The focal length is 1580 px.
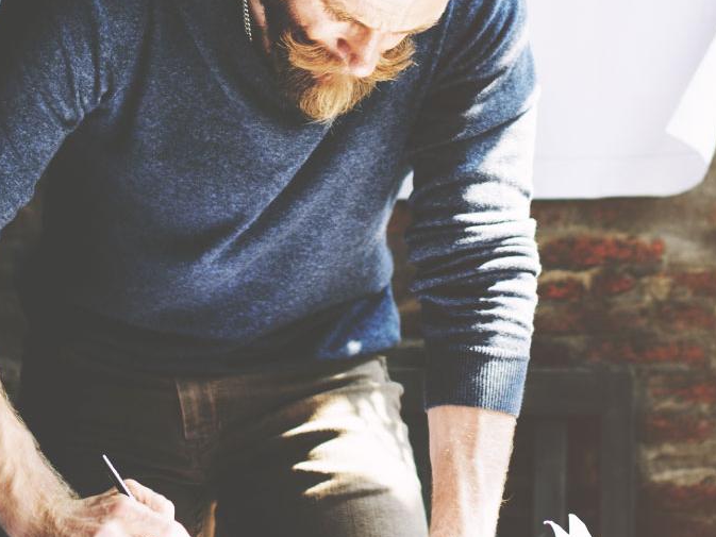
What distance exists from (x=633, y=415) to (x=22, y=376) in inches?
49.7

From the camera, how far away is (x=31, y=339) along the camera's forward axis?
7.34 ft

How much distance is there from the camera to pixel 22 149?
1825 mm

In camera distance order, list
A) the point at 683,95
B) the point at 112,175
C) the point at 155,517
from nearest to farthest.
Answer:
the point at 155,517
the point at 112,175
the point at 683,95

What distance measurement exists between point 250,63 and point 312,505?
22.6 inches

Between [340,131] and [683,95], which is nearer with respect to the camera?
[340,131]

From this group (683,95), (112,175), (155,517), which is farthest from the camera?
(683,95)

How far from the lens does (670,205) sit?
298 centimetres

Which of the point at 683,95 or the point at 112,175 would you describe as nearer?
the point at 112,175

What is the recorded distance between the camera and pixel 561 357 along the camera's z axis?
301 centimetres

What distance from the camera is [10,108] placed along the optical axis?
181 centimetres

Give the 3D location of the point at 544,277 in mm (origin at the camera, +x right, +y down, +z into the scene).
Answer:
(355, 16, 2992)

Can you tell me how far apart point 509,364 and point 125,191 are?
1.76ft

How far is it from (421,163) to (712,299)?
1101 mm

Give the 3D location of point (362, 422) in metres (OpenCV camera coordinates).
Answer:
(0.01, 0.21, 2.14)

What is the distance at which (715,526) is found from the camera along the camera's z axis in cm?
304

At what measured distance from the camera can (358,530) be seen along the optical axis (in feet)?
6.69

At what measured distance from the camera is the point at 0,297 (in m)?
3.04

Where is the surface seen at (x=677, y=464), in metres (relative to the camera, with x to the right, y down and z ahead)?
(0.62, 0.38, 3.03)

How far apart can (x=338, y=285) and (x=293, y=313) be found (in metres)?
0.08

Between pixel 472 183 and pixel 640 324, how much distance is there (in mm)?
1058

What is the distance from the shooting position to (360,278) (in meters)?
2.18
